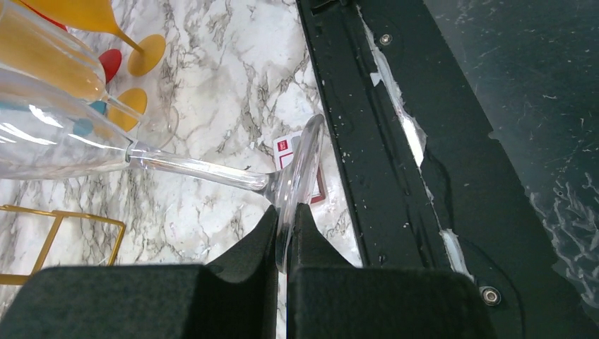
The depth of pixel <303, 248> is 9.0 centimetres.
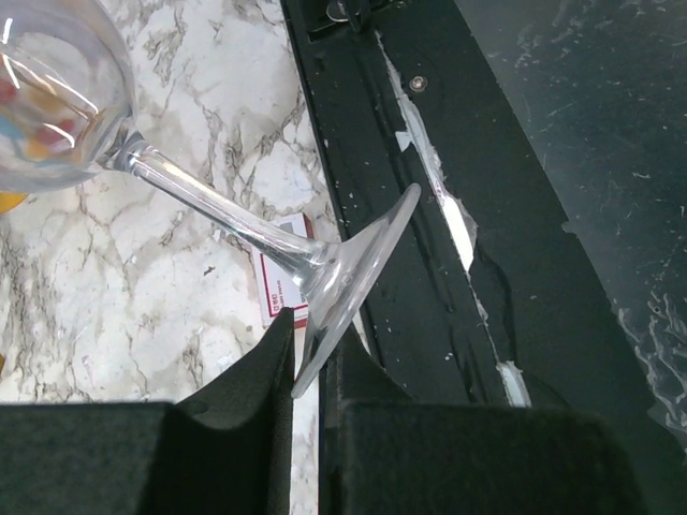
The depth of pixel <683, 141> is 25.9 centimetres.
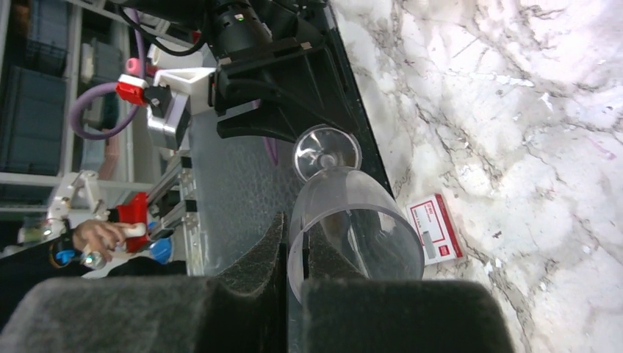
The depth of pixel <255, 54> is 25.9 centimetres.
